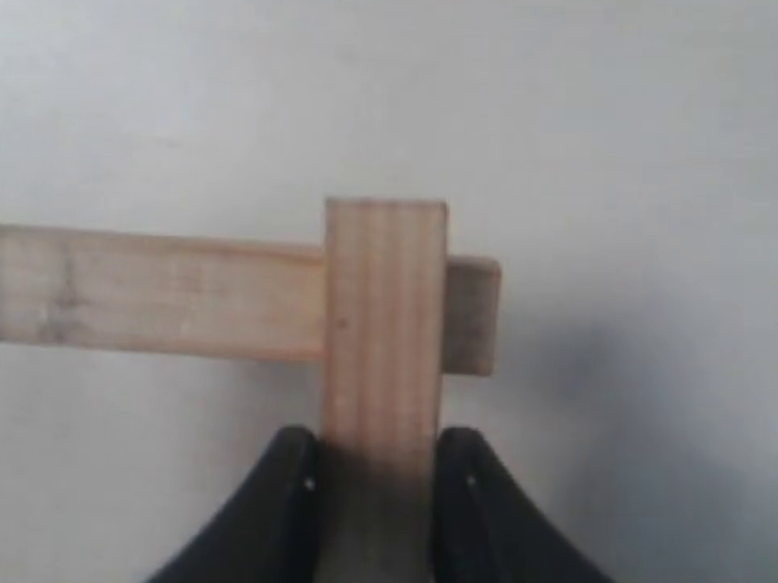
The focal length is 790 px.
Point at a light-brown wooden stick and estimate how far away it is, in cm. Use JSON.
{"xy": [383, 247], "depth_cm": 9.9}
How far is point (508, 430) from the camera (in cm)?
16.8
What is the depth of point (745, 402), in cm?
15.9
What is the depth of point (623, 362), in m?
0.163
